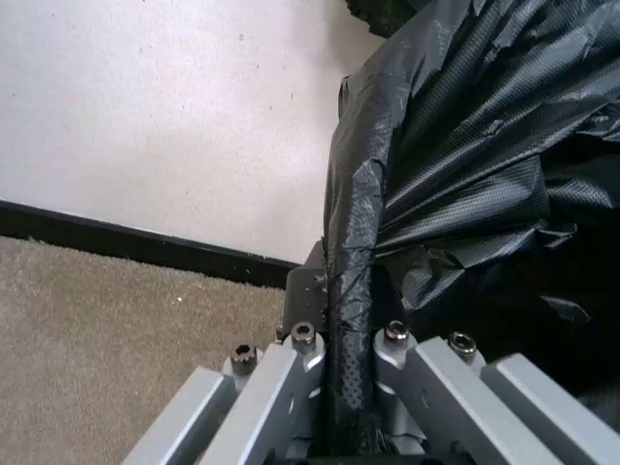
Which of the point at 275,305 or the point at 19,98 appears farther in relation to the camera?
the point at 275,305

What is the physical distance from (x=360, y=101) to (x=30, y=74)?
1.495 ft

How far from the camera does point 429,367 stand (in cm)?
8.1

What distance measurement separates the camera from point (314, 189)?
1.686 ft

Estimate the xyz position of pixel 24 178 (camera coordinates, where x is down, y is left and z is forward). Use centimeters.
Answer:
(-6.3, 41.6, 45.3)

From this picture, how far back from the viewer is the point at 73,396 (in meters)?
0.412

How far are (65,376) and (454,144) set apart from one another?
515mm

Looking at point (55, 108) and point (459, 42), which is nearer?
point (459, 42)

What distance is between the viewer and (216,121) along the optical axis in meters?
0.436

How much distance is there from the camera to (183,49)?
38.3 cm

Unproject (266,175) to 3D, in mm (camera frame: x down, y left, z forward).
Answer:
(-70, 67, 490)

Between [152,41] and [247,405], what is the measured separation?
40.3 centimetres

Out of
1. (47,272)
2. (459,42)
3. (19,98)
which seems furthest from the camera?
(47,272)

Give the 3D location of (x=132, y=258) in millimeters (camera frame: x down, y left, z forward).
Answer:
(29, 308, 542)

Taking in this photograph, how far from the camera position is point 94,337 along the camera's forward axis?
460 mm

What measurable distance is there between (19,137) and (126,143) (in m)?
0.136

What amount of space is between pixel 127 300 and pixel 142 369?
0.317 feet

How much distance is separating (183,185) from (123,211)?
0.109m

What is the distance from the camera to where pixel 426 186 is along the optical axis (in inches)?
5.84

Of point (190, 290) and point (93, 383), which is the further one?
point (190, 290)

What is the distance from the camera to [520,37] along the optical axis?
0.134 metres

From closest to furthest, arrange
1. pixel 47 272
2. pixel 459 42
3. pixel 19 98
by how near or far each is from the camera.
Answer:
pixel 459 42, pixel 19 98, pixel 47 272

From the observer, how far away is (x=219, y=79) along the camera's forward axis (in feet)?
1.331
